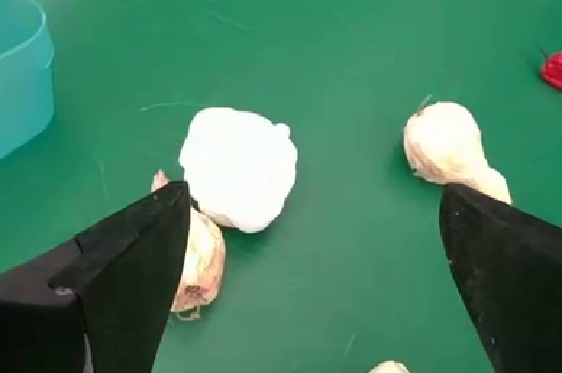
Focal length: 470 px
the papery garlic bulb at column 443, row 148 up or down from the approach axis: Down.
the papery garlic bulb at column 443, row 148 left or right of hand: Right.
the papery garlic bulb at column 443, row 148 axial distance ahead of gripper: 13.4 cm.
